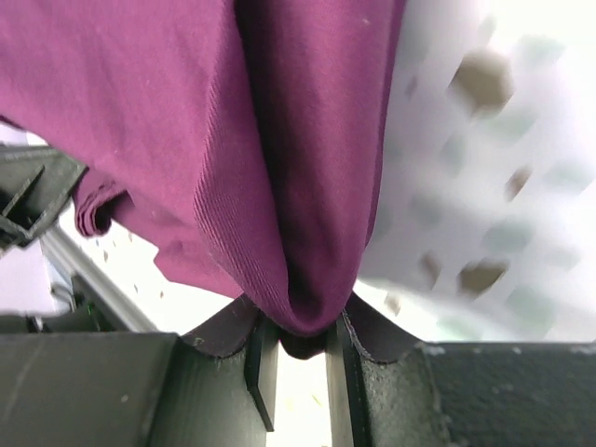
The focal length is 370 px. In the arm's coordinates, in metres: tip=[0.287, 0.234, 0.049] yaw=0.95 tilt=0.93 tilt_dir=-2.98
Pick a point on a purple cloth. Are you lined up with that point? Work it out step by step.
Purple cloth: at (235, 114)
Going straight down, the gripper lands at: (359, 250)
Gap right in the picture ≈ 0.009 m (as if seen from straight overhead; perspective puts the point's pixel left of the landing spot)
Gap up in the picture ≈ 0.061 m
Picture right, in the arm's axes = (cos(yaw), sin(yaw)) = (cos(0.95), sin(0.95)) = (0.582, 0.813)
Picture up, in the arm's axes = (-sin(yaw), cos(yaw)) = (-0.813, 0.582)
Move = gap right · picture right + gap up · picture up = 0.009 · (0.582, 0.813) + 0.061 · (-0.813, 0.582) = (-0.044, 0.043) m
Target = tip + move = (0.287, 0.234) + (-0.044, 0.043) = (0.243, 0.277) m
Length of the move = √((-0.044)² + 0.043²) = 0.062 m
Lined up (within 0.02 m)? 0.062 ≥ 0.02, so no
